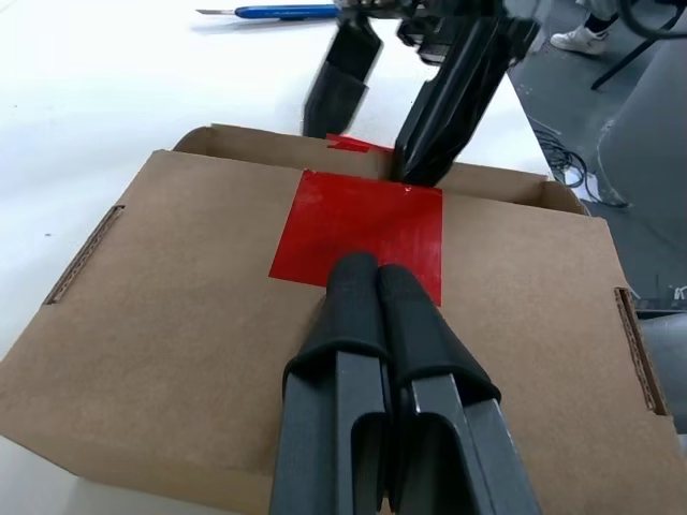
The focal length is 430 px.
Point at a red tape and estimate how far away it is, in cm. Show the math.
Position in the image: (360, 220)
Edges: (286, 222), (441, 247)
Apparent span = sqrt((441 - 286)^2 + (247 - 222)^2) = 157 px
Real span ≈ 4.6 cm
Depth = focal length * real span / apparent span = 430 * 4.6 / 157 = 12.6 cm
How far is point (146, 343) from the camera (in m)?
0.097
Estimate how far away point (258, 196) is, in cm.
13.3
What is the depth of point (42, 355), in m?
0.095
